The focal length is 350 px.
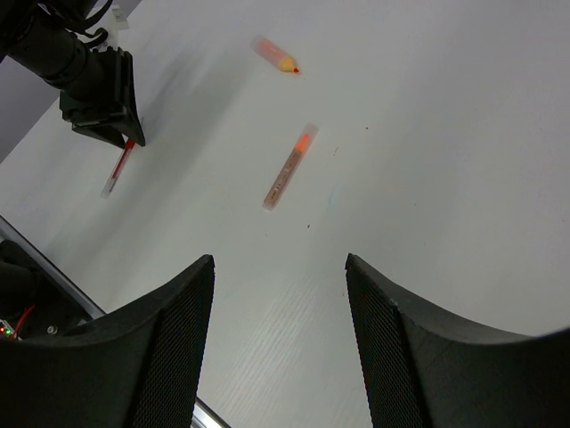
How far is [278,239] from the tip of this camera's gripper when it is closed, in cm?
23.6

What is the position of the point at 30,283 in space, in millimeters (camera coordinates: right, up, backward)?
(-312, -85, -426)

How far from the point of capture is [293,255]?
373mm

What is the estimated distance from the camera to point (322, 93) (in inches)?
17.57

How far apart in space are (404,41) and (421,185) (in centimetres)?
20.8

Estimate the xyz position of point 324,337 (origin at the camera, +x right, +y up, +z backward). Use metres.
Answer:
(0.039, -0.116, -0.331)

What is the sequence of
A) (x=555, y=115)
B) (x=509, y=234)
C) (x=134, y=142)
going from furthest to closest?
(x=134, y=142)
(x=555, y=115)
(x=509, y=234)

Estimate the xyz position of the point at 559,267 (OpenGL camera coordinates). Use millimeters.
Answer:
(240, -46, -299)

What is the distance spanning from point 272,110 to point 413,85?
0.577 feet

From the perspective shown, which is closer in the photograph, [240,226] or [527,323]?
[527,323]

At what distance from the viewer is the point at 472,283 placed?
31.3 cm

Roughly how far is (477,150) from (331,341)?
246mm

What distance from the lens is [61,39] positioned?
0.344 m

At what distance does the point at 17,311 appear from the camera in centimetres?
41.9

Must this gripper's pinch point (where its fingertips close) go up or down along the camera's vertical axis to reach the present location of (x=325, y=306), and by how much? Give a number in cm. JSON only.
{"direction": "down", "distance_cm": 6.9}

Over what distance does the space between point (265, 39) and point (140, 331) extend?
0.526 metres

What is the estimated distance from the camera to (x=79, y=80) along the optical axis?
1.259ft

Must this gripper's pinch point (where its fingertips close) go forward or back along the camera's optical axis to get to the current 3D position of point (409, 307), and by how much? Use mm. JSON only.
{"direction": "back", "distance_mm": 59}

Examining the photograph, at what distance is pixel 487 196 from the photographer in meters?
0.339

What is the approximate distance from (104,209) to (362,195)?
34.5cm

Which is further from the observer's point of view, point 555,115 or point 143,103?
point 143,103

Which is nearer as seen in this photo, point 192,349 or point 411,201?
point 192,349

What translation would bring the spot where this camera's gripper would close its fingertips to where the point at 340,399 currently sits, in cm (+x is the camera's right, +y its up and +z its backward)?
(5.3, -14.3, -15.8)

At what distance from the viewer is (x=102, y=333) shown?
0.231 ft

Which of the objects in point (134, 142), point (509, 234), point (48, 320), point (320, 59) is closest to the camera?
point (509, 234)

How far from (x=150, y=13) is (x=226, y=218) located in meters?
0.469

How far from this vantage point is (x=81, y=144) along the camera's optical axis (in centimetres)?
54.4
